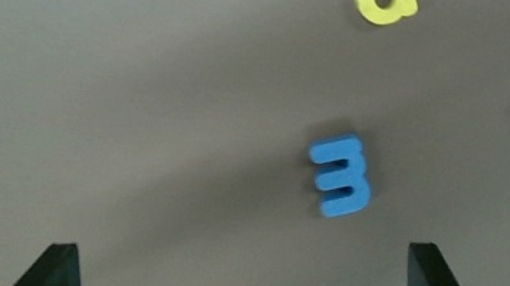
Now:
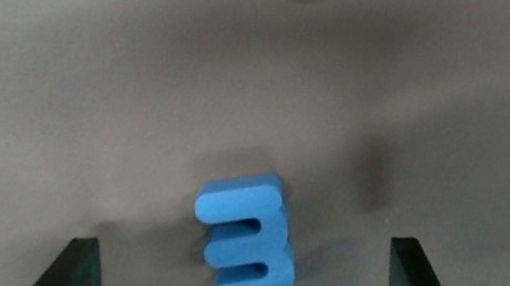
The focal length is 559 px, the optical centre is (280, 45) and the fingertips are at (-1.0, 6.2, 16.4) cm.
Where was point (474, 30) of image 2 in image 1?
[466, 42]
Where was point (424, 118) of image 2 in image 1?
[440, 94]
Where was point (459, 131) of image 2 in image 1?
[460, 101]
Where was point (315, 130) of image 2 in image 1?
[377, 104]
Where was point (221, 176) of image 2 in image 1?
[324, 134]
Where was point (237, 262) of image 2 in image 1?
[336, 186]
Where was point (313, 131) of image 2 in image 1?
[376, 105]
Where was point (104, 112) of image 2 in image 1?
[251, 100]
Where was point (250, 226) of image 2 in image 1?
[342, 163]
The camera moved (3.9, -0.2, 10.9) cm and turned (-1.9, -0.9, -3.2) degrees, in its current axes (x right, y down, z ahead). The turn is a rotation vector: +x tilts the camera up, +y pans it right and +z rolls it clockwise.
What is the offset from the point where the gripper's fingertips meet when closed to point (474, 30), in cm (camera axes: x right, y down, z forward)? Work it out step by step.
Match in image 1: (466, 42)
Lens distortion: small
Without the rotation = (466, 42) rotated by (1.9, 0.9, 3.2) degrees = (476, 34)
Parallax in y = 34 − 30 = 4 px, too small to triangulate
Depth by eye ≈ 15.0 cm
Right of the camera = (x − centre x) × depth ÷ focal length = (474 − 280) × 15.0 ÷ 559 = 5.2 cm
Down from the camera = (y − centre y) × depth ÷ focal length = (30 − 45) × 15.0 ÷ 559 = -0.4 cm
Offset = (right, down, depth) − fingertips = (5.2, -0.4, 15.0) − (-1.0, 6.2, 16.4) = (6.2, -6.6, -1.4) cm
Between the fingers? no
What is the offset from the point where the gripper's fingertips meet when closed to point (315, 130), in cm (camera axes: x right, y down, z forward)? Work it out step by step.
Match in image 1: (377, 104)
Lens distortion: small
Without the rotation = (377, 104) rotated by (1.9, 0.9, 3.2) degrees = (383, 91)
Parallax in x = 383 − 315 = 68 px
Pixels from centre = 383 − 280 = 103 px
Depth = (focal length × move right − pixels from centre × move ahead) ÷ parallax = (559 × 3.9 − 103 × 10.9) ÷ 68 = (2180.1 − 1122.7) ÷ 68 = 1057.4 ÷ 68 = 15.6 cm
Right of the camera = (x − centre x) × depth ÷ focal length = (315 − 280) × 15.6 ÷ 559 = 1.0 cm
Down from the camera = (y − centre y) × depth ÷ focal length = (130 − 45) × 15.6 ÷ 559 = 2.4 cm
Offset = (right, down, depth) − fingertips = (1.0, 2.4, 15.6) − (-1.0, 6.2, 16.4) = (2.0, -3.8, -0.8) cm
Between the fingers? no
